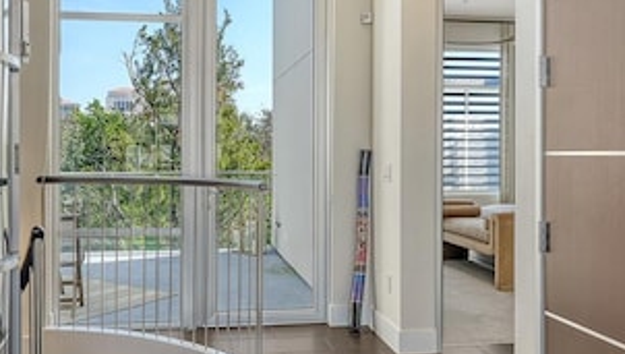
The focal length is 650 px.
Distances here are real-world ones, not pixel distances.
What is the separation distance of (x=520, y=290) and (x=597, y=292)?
506 mm

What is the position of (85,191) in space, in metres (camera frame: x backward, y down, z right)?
(-4.38, 0.10, -1.57)

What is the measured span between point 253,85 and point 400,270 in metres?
1.71

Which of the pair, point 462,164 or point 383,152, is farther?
point 462,164

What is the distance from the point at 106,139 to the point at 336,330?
6.96ft

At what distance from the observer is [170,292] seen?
4.41 metres

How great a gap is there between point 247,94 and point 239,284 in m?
1.38

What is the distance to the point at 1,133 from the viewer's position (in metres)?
2.56

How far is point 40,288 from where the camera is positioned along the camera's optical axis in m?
2.97

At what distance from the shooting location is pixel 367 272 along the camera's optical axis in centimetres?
462

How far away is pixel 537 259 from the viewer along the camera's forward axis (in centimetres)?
263

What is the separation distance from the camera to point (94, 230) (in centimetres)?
433

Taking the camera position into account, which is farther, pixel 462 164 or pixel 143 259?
pixel 462 164

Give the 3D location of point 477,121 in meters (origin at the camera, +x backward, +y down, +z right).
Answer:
(-8.51, -0.73, 2.12)

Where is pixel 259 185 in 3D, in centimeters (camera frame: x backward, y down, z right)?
(-345, 4, -29)

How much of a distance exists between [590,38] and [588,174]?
0.48 meters

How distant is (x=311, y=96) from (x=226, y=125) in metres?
0.68

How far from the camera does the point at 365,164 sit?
4645 mm

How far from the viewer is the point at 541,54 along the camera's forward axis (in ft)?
8.56

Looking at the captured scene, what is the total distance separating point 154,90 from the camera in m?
4.56
